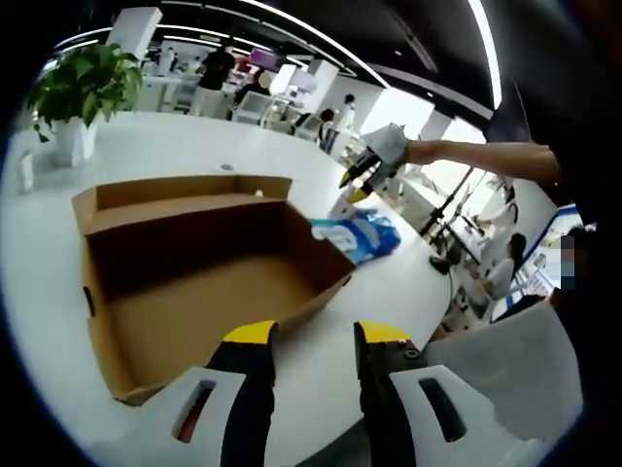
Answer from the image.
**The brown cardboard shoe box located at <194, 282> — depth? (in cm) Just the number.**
22.4

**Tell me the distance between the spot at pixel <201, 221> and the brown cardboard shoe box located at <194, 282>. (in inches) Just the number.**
3.2

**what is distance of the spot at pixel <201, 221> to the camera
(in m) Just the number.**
0.215

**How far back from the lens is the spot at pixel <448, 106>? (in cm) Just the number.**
345.3

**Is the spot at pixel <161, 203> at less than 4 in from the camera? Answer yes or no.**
no

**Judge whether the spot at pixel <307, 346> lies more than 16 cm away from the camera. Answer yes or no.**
yes

